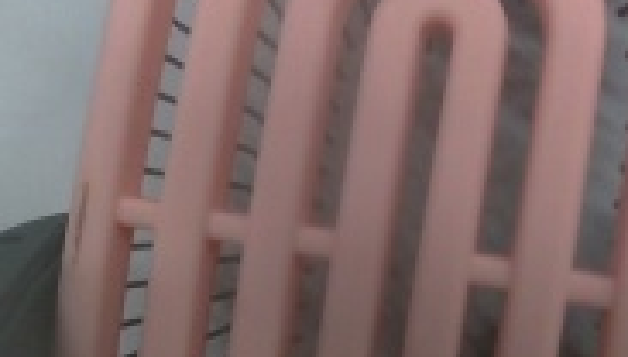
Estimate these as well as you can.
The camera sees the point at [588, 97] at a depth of 6.6 cm.
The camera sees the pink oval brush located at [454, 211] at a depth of 6.7 cm.
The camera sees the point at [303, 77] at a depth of 6.9 cm.
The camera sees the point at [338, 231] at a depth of 6.8 cm.
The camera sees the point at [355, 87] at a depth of 7.2 cm.
